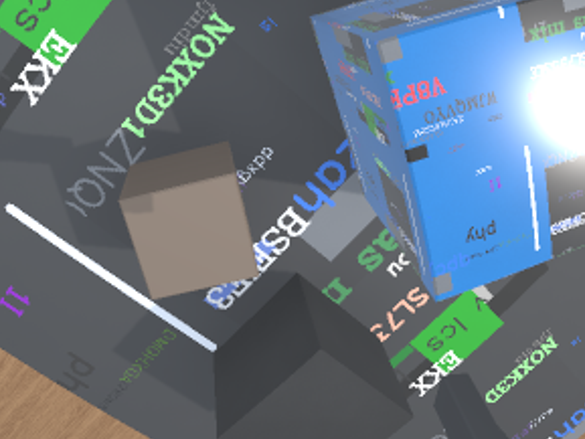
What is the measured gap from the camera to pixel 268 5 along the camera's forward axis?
0.214 meters

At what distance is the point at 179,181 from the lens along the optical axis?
20.0 cm

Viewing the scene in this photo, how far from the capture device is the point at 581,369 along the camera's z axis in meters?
0.319

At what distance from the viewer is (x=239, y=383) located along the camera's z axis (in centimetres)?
23.7

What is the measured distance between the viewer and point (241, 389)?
232mm

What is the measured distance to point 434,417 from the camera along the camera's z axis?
31.4 cm

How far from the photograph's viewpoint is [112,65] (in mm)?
213

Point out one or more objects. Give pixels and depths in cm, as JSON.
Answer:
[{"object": "box", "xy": [503, 114], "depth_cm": 15.0}, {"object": "cube", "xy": [189, 221], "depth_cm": 20.0}]

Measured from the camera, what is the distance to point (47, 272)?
24.3 centimetres
